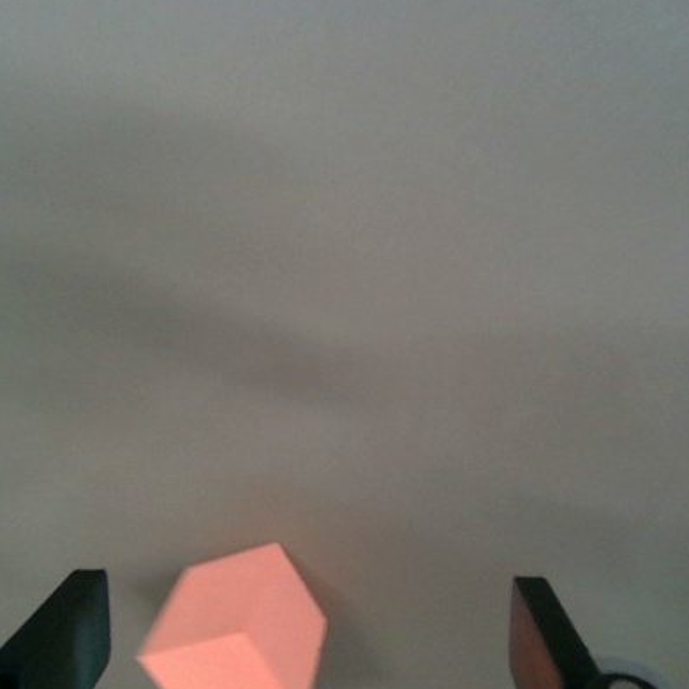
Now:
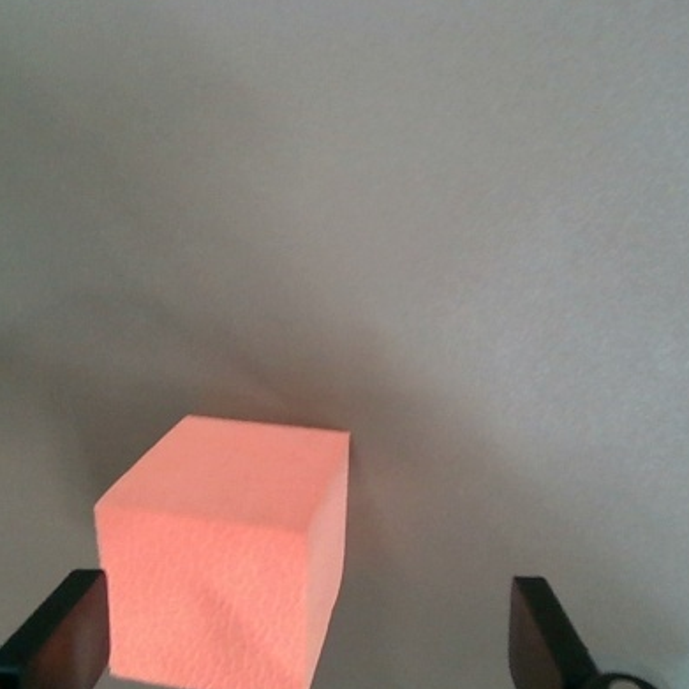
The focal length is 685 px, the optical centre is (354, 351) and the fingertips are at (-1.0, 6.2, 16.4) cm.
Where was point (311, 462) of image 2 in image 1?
[254, 572]
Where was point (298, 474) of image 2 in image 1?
[245, 585]
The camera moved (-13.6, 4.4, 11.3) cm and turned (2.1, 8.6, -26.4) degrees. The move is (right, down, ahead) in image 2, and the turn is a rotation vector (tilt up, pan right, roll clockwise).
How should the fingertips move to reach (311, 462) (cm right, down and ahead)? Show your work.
Same point in image 1: (254, 572)
Lens distortion: small
Corrected for the turn = (254, 572) rotated by (-2.1, -8.6, 26.4) degrees = (47, 514)
Disparity in x = 47 - 311 = -264 px
Pixels from centre = 47 - 354 = -307 px
Depth = (focal length * move right - pixels from centre * move ahead) / disparity = (685 * (-13.6) - (-307) * 11.3) / (-264) = (-9316 - (-3469.1)) / (-264) = -5846.9 / (-264) = 22.1 cm
Right of the camera = (x - centre x) * depth / focal length = (311 - 354) * 22.1 / 685 = -1.4 cm
Down from the camera = (y - centre y) * depth / focal length = (462 - 351) * 22.1 / 685 = 3.6 cm
From the fingertips = (right, down, depth) - fingertips = (-1.4, 3.6, 22.1) - (-1.0, 6.2, 16.4) = (-0.4, -2.6, 5.7) cm
Between the fingers? no
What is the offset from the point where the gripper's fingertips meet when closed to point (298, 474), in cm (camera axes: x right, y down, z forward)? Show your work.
Same point in image 1: (245, 585)
Lens distortion: small
Corrected for the turn = (245, 585) rotated by (-2.1, -8.6, 26.4) degrees = (32, 523)
Disparity in x = 32 - 298 = -266 px
Pixels from centre = 32 - 354 = -322 px
Depth = (focal length * move right - pixels from centre * move ahead) / disparity = (685 * (-13.6) - (-322) * 11.3) / (-266) = (-9316 - (-3638.6)) / (-266) = -5677.4 / (-266) = 21.3 cm
Right of the camera = (x - centre x) * depth / focal length = (298 - 354) * 21.3 / 685 = -1.7 cm
Down from the camera = (y - centre y) * depth / focal length = (474 - 351) * 21.3 / 685 = 3.8 cm
From the fingertips = (right, down, depth) - fingertips = (-1.7, 3.8, 21.3) - (-1.0, 6.2, 16.4) = (-0.7, -2.4, 4.9) cm
Between the fingers? no
